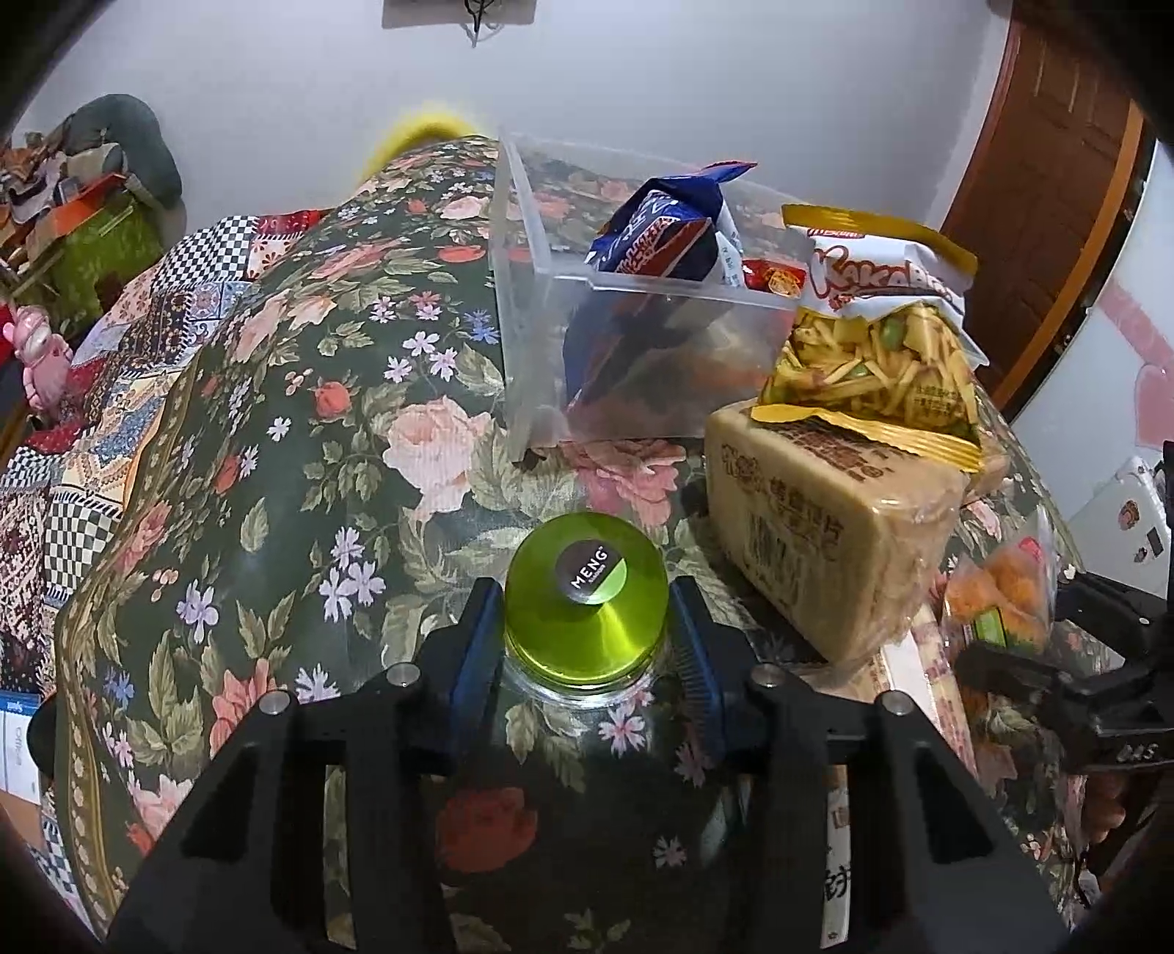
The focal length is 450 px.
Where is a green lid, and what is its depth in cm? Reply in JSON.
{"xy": [588, 610], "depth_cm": 9.9}
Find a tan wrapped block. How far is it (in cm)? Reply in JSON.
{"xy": [830, 536], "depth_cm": 9.2}
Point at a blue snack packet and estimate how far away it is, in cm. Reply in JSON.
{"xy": [661, 235], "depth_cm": 10.9}
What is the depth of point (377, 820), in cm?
4.2
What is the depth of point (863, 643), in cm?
9.1
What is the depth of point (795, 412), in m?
0.109
